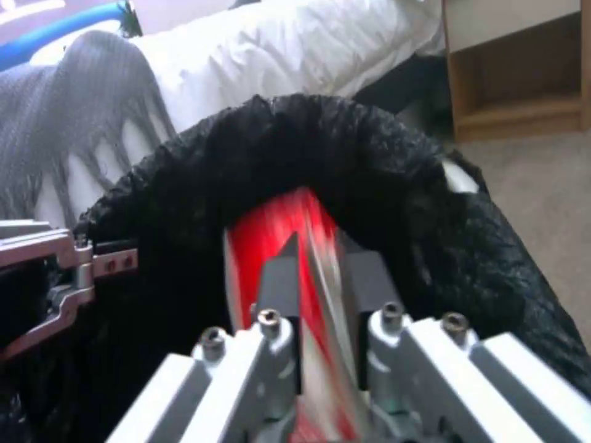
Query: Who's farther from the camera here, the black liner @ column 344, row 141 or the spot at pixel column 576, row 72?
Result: the spot at pixel column 576, row 72
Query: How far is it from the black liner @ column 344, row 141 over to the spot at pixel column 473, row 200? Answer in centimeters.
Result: 7 cm
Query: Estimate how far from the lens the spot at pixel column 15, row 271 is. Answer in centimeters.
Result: 14 cm
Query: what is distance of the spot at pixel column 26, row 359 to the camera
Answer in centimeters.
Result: 15 cm
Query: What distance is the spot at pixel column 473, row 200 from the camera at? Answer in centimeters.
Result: 14 cm
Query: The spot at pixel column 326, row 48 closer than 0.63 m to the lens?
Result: no
